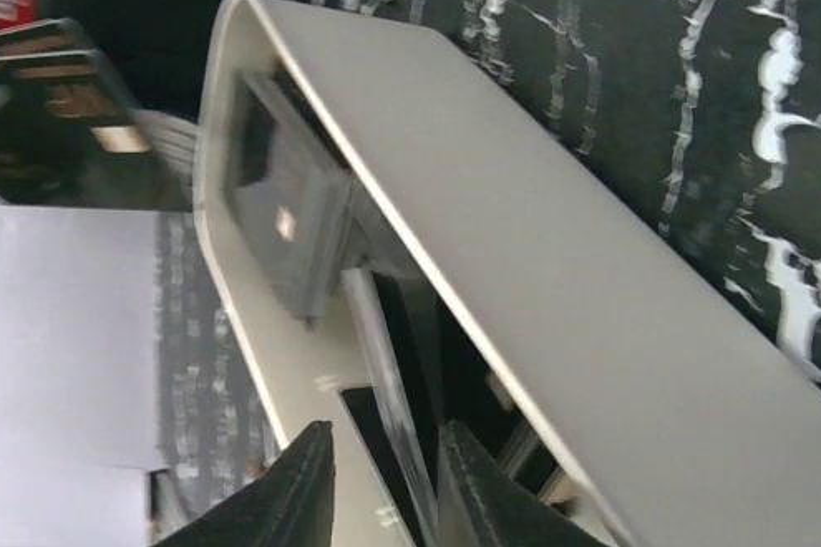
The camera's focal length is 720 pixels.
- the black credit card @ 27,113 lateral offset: left 9.4 cm
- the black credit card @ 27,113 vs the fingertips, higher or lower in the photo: higher
